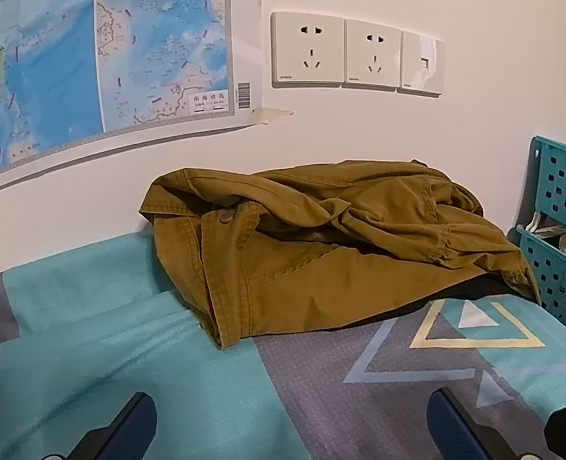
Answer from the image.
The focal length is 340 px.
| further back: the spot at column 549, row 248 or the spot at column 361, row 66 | The spot at column 549, row 248. |
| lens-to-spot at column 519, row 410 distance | 171 mm. |
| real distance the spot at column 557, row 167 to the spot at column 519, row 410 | 586 mm. |
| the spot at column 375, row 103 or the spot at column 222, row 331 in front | The spot at column 222, row 331. |
